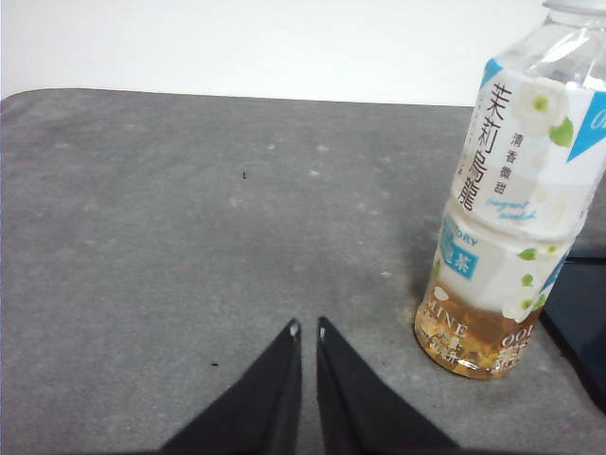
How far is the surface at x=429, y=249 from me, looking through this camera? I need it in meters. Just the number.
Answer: 0.371
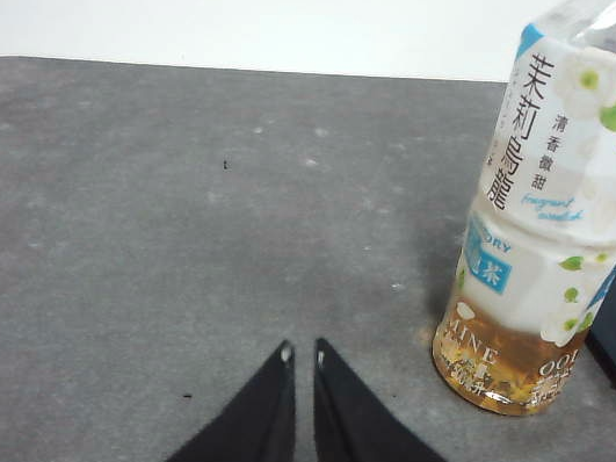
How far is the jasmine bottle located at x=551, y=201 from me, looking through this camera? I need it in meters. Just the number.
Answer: 0.197
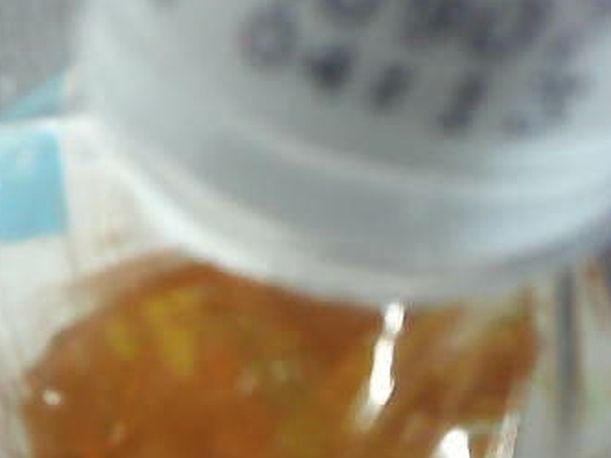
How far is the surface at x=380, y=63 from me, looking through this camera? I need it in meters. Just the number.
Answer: 0.278
